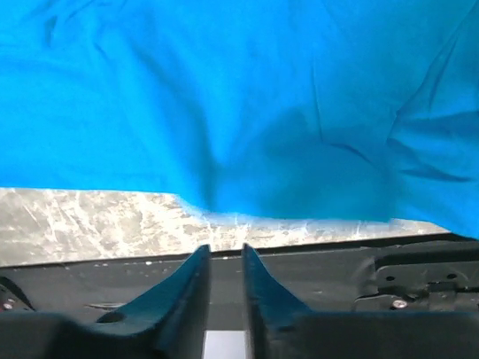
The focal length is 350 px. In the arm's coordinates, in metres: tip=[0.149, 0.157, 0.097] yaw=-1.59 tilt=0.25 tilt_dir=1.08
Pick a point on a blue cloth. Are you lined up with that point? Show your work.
Blue cloth: at (364, 110)
Going straight down, the gripper lands at: (262, 145)
Offset right in the image: about 0.053 m
Offset up in the image: about 0.028 m
Image right, in the arm's axes = (cos(yaw), sin(yaw)) = (cos(-1.59), sin(-1.59)) = (-0.019, -1.000)
Image up, in the arm's axes = (-sin(yaw), cos(yaw)) = (1.000, -0.019)
Move = offset right * image right + offset up * image up = 0.053 * (-0.019, -1.000) + 0.028 * (1.000, -0.019) = (0.027, -0.054) m
Target = tip + move = (0.149, 0.157) + (0.027, -0.054) = (0.176, 0.103) m
Length of the move = sqrt(0.027^2 + (-0.054)^2) = 0.060 m
Lined up (within 0.02 m)? 0.060 >= 0.02, so no
